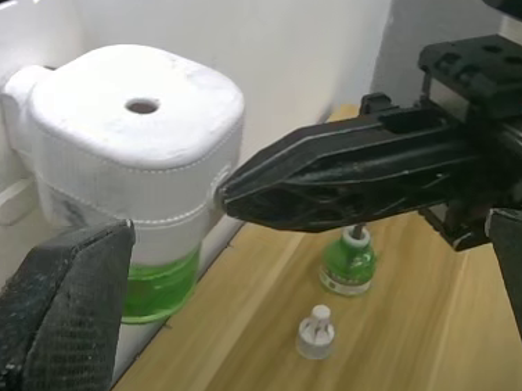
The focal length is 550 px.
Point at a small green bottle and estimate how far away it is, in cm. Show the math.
Location: (349, 262)
Opposite edges: (321, 260), (375, 260)
Size in pixels = 375 - 321 = 54 px
Real size ≈ 4.2 cm
Distance from the camera = focal length · real size / size in pixels = 550 · 4.2 / 54 = 42.8 cm
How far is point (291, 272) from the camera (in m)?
0.447
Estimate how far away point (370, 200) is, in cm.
15.1
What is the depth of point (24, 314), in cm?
6.8
